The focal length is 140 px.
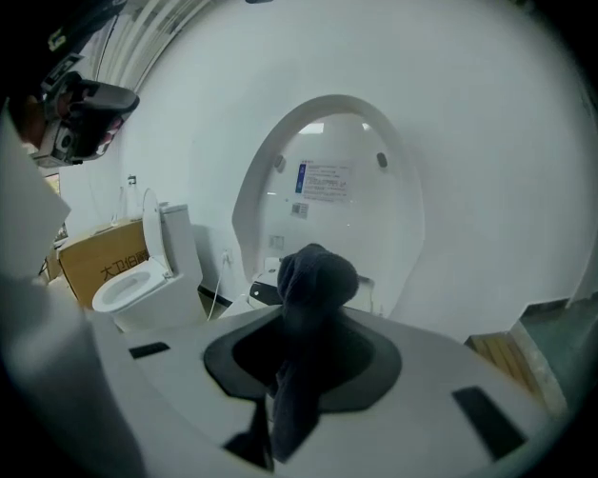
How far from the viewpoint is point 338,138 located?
28.7cm

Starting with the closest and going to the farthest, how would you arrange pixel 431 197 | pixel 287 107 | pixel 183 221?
pixel 431 197 < pixel 287 107 < pixel 183 221

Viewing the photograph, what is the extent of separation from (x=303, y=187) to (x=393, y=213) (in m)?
0.213

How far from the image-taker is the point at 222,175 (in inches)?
21.05

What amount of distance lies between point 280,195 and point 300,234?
0.375ft

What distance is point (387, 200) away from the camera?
0.867 ft

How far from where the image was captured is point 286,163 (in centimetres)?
34.2

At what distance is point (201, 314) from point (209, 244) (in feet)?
1.497

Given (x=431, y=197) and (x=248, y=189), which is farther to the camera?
(x=248, y=189)

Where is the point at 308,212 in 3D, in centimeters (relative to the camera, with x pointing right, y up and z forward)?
(2.4, 6.3, 33.8)

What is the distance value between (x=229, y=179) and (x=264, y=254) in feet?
1.167

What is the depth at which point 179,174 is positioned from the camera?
2.161ft

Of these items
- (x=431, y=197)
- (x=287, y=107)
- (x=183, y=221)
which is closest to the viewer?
(x=431, y=197)

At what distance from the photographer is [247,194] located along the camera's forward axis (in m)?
0.370

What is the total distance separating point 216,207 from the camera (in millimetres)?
616

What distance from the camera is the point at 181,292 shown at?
60.5 centimetres

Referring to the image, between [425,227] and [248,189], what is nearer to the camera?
[425,227]

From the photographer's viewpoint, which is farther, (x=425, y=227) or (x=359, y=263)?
(x=359, y=263)

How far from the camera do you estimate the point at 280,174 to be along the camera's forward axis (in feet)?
1.157

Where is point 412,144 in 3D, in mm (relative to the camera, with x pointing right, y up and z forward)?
(222, 186, 203)

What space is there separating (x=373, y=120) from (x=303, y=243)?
341mm

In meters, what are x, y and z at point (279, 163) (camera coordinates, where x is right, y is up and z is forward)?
(-0.052, 0.199, 0.348)

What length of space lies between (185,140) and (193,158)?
0.519 feet
